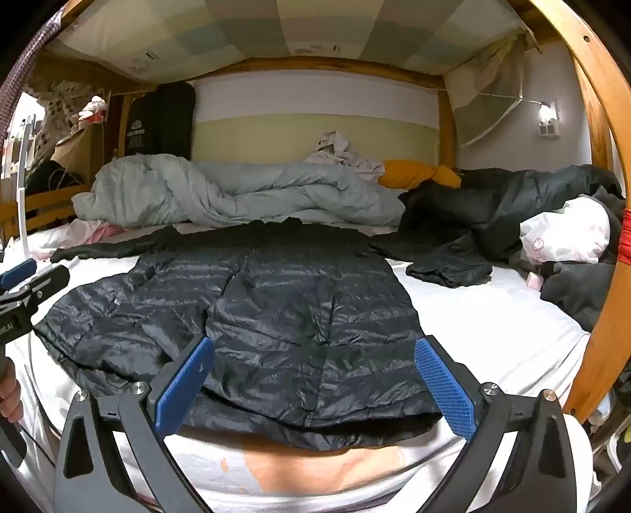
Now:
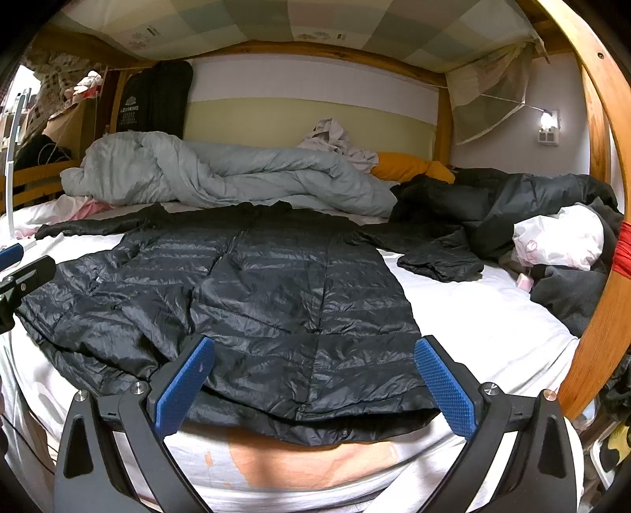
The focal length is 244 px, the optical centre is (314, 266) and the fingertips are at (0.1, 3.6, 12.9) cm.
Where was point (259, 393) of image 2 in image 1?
[269, 402]
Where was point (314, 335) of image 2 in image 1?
[322, 347]
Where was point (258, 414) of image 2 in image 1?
[269, 421]
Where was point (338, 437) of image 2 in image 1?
[346, 442]
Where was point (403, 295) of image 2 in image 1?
[410, 304]
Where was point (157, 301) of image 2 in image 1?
[174, 319]
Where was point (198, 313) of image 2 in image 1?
[213, 331]
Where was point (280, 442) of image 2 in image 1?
[291, 448]
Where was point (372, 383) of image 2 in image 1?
[377, 390]
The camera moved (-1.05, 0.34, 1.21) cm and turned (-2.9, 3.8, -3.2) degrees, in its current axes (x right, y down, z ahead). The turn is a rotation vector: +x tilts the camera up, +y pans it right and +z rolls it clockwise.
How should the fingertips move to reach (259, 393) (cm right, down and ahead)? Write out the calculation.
Same point in image 1: (269, 402)
Lens distortion: large, but it mostly cancels out here
Corrected for the turn = (269, 402) rotated by (2.9, -3.8, 3.2) degrees = (246, 385)
Parallax in x = 246 - 259 = -13 px
Pixels from centre = 246 - 314 = -68 px
Depth = (focal length * move right - pixels from centre * move ahead) / parallax = (244 * (-1.05) - (-68) * 1.21) / (-13) = (-256.2 - (-82.28)) / (-13) = -173.92 / (-13) = 13.4 cm
Right of the camera ≈ -3.5 cm
Down from the camera ≈ 7.9 cm
Offset = (right, down, depth) - fingertips = (-3.5, 7.9, 13.4) - (0.1, 3.6, 12.9) = (-3.6, 4.3, 0.5) cm
Between the fingers? no
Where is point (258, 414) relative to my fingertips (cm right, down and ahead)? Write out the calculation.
Same point in image 1: (269, 421)
Lens distortion: large, but it mostly cancels out here
Corrected for the turn = (269, 421) rotated by (2.9, -3.8, 3.2) degrees = (245, 403)
Parallax in x = 245 - 258 = -13 px
Pixels from centre = 245 - 314 = -69 px
Depth = (focal length * move right - pixels from centre * move ahead) / parallax = (244 * (-1.05) - (-69) * 1.21) / (-13) = (-256.2 - (-83.49)) / (-13) = -172.71 / (-13) = 13.3 cm
Right of the camera ≈ -3.6 cm
Down from the camera ≈ 9.5 cm
Offset = (right, down, depth) - fingertips = (-3.6, 9.5, 13.3) - (0.1, 3.6, 12.9) = (-3.7, 5.9, 0.4) cm
Between the fingers? no
